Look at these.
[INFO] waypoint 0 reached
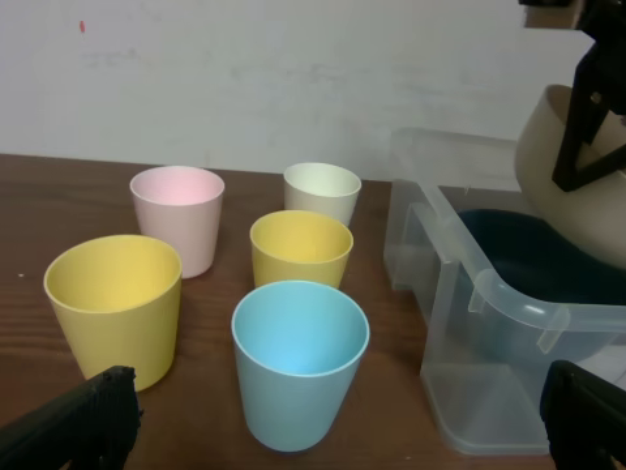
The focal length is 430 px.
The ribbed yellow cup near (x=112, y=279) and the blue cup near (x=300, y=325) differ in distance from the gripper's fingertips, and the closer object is the blue cup.
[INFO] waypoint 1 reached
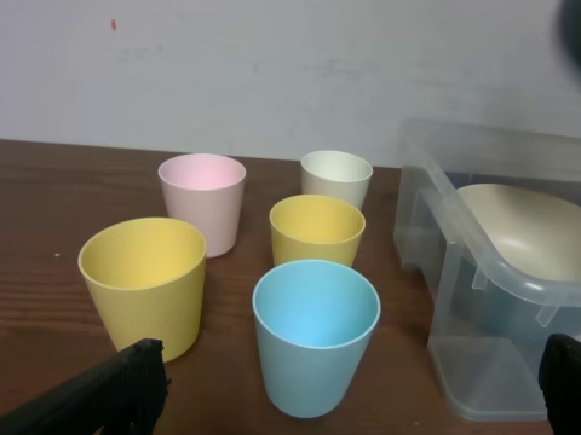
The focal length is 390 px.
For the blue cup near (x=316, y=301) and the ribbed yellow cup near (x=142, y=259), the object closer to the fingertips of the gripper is the blue cup.
